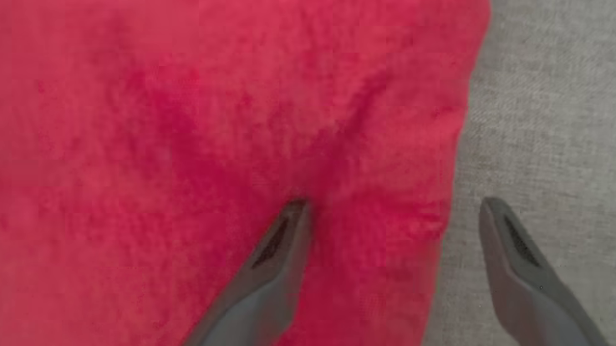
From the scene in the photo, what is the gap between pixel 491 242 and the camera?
0.09 meters

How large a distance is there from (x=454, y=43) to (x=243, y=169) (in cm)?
6.0

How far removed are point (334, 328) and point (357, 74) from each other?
0.204ft

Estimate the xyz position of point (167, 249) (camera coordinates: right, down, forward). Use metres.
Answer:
(-0.034, 0.019, 0.111)

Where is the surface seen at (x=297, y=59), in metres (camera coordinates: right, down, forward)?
(-0.002, -0.027, 0.099)

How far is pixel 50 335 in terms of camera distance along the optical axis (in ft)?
0.39

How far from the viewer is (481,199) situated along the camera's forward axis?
105mm

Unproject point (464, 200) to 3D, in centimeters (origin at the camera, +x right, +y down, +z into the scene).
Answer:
(4.1, 0.8, 10.5)

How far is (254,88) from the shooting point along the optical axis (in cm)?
10.2

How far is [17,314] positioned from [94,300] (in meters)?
0.02

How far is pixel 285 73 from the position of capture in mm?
100

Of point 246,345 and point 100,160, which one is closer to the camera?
point 246,345

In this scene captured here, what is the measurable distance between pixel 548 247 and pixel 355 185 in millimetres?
55

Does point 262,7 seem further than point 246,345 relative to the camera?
Yes

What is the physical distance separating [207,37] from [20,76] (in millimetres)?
48

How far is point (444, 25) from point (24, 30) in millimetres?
103

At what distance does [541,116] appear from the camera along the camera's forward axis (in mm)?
100

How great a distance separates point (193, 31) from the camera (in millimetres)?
103

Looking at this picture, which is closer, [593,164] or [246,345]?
[246,345]

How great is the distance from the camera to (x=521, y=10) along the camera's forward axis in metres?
0.10

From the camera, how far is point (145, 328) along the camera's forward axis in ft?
0.37
